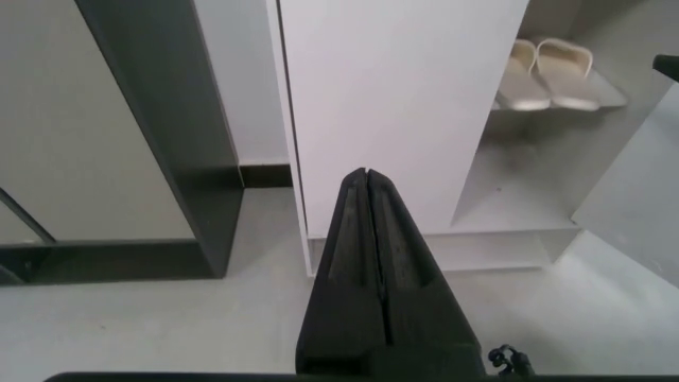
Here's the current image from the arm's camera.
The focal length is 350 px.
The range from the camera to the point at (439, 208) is 595 millimeters.
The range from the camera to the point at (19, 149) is 469 millimeters.
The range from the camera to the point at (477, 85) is 427 millimeters.
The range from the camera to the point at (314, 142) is 479 millimeters.
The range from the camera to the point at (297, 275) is 742 millimeters.
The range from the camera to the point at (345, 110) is 444 millimeters.
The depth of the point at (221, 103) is 745 millimeters.
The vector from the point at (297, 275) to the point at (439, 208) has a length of 335 millimeters.
